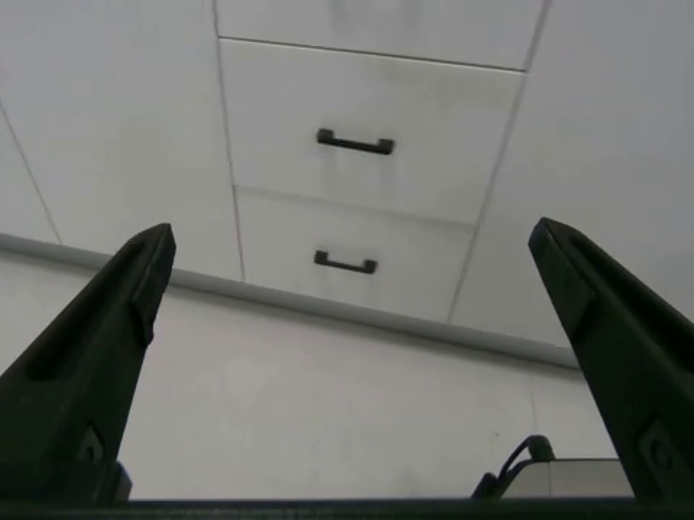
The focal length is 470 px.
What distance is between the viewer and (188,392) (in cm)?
80.9

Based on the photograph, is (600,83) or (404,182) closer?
(600,83)

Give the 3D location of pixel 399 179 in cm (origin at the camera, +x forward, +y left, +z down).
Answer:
(67.1, -7.3, -11.2)

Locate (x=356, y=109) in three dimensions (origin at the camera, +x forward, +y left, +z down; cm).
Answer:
(61.9, -1.1, -19.5)

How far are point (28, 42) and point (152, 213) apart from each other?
0.30 meters

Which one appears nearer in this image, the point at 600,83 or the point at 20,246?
the point at 600,83

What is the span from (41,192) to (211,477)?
595 millimetres

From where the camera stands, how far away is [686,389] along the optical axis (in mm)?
81

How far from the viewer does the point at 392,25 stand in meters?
0.55

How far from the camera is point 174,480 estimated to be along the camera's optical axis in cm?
70.5

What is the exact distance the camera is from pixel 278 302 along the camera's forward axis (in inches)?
37.17

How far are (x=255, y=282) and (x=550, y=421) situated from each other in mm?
566

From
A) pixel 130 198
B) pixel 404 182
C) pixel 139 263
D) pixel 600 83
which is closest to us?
pixel 139 263

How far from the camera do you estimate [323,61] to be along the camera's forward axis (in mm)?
591

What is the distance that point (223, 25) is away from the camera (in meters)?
0.59

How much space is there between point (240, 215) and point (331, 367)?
32.0 centimetres

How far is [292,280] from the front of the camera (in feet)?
2.76

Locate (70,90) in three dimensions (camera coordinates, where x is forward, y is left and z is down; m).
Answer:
(0.694, 0.417, -0.256)

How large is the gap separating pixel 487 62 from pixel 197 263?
58.7cm

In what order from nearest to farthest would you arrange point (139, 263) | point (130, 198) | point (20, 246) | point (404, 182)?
point (139, 263), point (404, 182), point (130, 198), point (20, 246)

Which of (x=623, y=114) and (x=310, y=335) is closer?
(x=623, y=114)

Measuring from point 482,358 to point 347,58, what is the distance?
59.5cm

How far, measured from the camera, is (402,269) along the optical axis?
77.3cm
